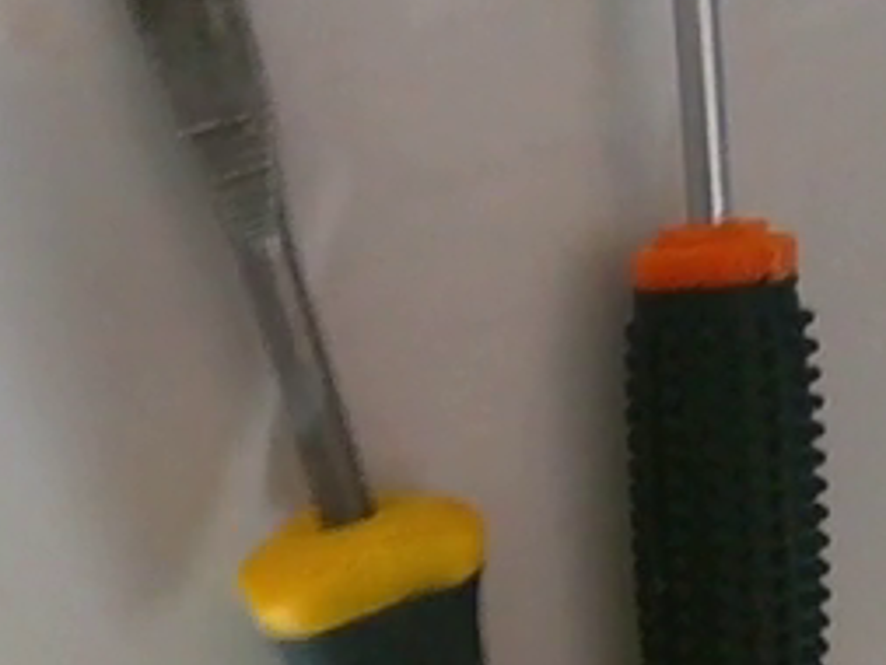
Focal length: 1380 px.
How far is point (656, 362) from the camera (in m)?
0.096
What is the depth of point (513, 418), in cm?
10.2
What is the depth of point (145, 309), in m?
0.096
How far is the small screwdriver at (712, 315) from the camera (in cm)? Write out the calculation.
Real size ≈ 1.2 cm
Opposite edges: (630, 318), (805, 312)
Size in the image = √((805 - 630)² + (318 - 312)²) = 175 px
Distance from the camera = focal length · real size / size in the image = 1380 · 1.2 / 175 = 9.5 cm
